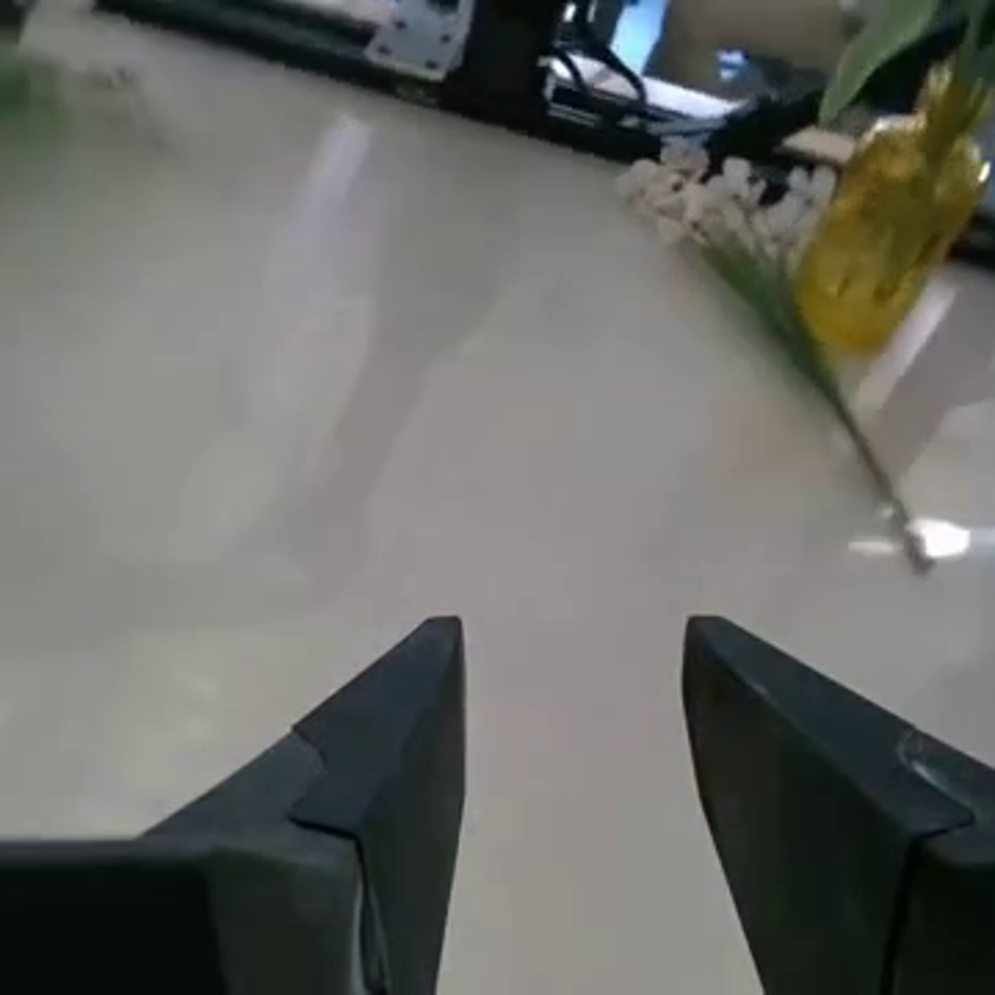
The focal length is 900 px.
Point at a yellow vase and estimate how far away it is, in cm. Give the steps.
Position in the image: (910, 189)
Edge pixels: (841, 179), (952, 242)
Apparent size = sqrt((952 - 841)^2 + (242 - 179)^2) = 128 px
Real size ≈ 6.2 cm
Depth = focal length * real size / apparent size = 900 * 6.2 / 128 = 43.6 cm
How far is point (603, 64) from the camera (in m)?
0.597
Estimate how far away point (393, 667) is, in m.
0.090
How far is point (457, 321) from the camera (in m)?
0.445
